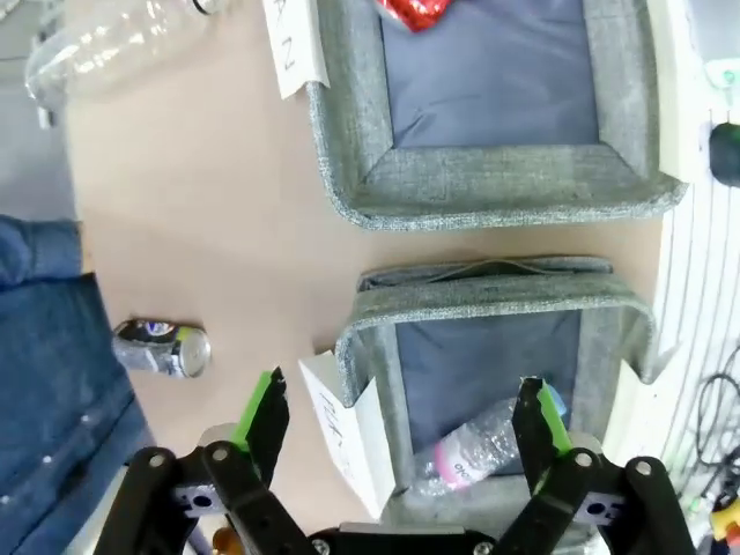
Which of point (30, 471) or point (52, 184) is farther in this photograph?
point (52, 184)

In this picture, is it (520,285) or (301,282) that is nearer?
(520,285)

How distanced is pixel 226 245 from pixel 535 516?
1.193 ft

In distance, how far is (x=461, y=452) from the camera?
0.355m

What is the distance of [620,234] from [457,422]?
0.234 meters

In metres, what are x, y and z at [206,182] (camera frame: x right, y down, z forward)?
(-0.153, -0.095, 0.365)

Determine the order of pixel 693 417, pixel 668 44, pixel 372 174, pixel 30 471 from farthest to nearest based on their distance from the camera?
pixel 693 417 → pixel 30 471 → pixel 372 174 → pixel 668 44

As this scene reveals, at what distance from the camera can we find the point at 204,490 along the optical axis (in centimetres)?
9.2

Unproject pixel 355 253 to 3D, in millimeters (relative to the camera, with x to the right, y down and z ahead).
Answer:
(-13, -26, 361)

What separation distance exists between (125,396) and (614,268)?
25.86 inches

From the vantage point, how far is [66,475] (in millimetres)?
419

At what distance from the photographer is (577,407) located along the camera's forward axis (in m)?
0.357

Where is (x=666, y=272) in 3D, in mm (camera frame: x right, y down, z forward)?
(370, -14, 434)

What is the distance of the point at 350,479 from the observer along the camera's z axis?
35.7 cm

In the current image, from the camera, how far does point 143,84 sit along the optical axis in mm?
342

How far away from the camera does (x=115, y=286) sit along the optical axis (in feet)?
1.427

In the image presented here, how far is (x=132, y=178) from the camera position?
1.248ft

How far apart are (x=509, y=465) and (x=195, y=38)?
526 mm

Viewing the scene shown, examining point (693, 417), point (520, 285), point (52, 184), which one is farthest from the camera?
point (52, 184)

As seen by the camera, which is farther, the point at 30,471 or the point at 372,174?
the point at 30,471

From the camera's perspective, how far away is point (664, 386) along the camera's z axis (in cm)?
26.4

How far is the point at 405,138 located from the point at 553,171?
0.115 m

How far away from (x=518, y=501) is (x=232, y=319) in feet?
1.189
